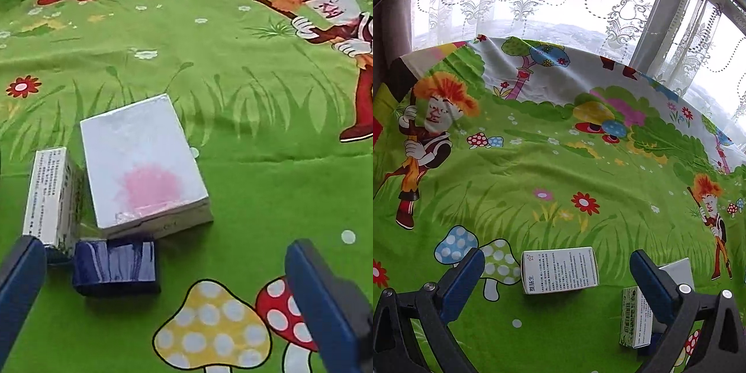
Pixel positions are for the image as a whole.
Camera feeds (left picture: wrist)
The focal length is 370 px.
From this photo, how wide is the pink blotch at column 143, row 169 in cm? A rough figure will do.
4 centimeters
Any idea how far the pink blotch at column 143, row 169 is from the green cartoon cloth at column 279, row 158?
A) 21 centimeters
B) 43 centimeters
C) 10 centimeters
D) 5 centimeters
C
